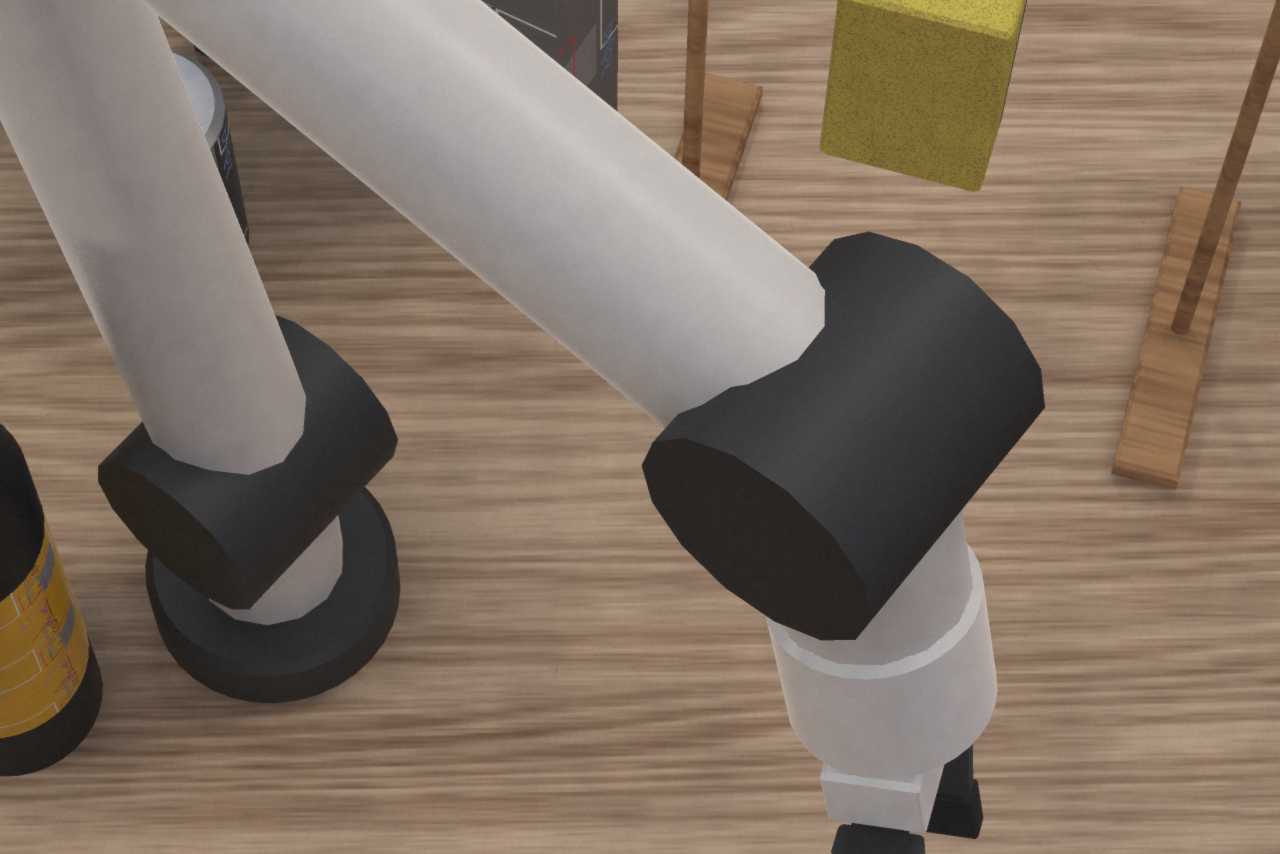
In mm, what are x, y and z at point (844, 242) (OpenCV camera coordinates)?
(61, -55, 857)

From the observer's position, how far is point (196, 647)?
1221 millimetres

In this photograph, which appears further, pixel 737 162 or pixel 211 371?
pixel 737 162

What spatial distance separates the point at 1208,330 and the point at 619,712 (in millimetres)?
333

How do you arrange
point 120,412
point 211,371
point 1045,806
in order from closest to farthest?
point 211,371 → point 1045,806 → point 120,412

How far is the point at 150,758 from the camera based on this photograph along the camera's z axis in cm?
123.2

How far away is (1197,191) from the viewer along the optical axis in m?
1.372

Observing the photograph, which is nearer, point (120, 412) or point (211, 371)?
point (211, 371)

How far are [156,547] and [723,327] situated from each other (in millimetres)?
425

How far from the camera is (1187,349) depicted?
1.327m

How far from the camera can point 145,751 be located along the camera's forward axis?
4.048 ft

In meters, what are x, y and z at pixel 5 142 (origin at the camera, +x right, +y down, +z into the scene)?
(-0.308, -0.138, 1.393)

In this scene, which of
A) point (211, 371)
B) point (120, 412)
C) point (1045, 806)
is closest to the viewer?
point (211, 371)

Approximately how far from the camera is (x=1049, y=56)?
1426mm

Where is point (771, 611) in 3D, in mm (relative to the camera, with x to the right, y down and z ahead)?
(40, 56, 863)

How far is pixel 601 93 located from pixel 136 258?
14.62 inches

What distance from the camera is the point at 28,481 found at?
1.087 metres

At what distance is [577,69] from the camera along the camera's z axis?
1.292m

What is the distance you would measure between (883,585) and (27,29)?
337 millimetres

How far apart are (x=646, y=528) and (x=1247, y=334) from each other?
0.988ft

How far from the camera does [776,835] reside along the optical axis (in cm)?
121.8

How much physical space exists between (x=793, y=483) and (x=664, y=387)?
5.6 centimetres

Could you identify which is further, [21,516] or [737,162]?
[737,162]
